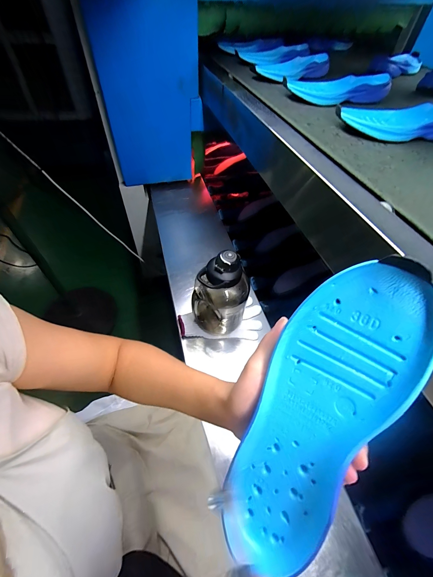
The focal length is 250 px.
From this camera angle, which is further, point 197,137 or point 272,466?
point 197,137

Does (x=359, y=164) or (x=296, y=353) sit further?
(x=359, y=164)

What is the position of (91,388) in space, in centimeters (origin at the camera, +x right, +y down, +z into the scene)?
(-15.6, 12.3, 31.4)

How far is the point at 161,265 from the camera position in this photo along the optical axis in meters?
1.260

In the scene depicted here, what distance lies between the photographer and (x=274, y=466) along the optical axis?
0.217m

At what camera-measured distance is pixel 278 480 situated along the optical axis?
214 mm

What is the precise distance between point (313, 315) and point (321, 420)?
0.267 ft

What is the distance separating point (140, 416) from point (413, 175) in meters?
0.634

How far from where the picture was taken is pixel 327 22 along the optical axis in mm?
847

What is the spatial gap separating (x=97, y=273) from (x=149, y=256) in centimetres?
33.6

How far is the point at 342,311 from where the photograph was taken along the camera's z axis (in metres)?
0.201

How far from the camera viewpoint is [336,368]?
0.206 m

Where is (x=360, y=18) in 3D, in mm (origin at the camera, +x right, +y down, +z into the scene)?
(513, -965, 862)

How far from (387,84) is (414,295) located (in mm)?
658

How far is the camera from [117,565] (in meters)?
0.282

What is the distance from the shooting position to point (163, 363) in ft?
1.004

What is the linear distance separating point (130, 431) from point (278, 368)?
38.9 cm

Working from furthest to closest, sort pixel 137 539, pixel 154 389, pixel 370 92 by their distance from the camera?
pixel 370 92 → pixel 137 539 → pixel 154 389

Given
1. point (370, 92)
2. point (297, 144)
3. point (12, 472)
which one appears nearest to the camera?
point (12, 472)

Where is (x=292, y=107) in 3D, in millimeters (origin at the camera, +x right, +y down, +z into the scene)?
(174, -421, 564)

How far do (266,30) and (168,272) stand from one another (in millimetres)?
879

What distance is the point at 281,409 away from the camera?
218mm

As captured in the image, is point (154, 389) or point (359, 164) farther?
point (359, 164)
